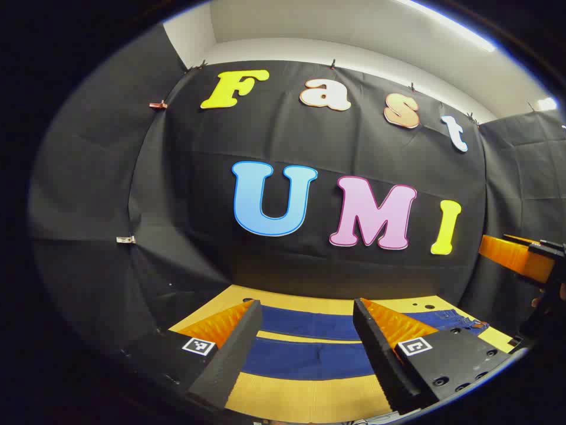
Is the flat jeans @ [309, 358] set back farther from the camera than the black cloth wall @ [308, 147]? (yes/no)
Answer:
No.
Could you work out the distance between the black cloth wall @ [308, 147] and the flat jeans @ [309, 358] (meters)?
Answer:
Somewhere around 0.776 m.
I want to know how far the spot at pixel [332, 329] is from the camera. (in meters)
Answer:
0.514 m or so.
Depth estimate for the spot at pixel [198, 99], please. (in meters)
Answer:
It's about 0.712 m away.
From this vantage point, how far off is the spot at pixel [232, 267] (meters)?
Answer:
It's about 0.773 m away.
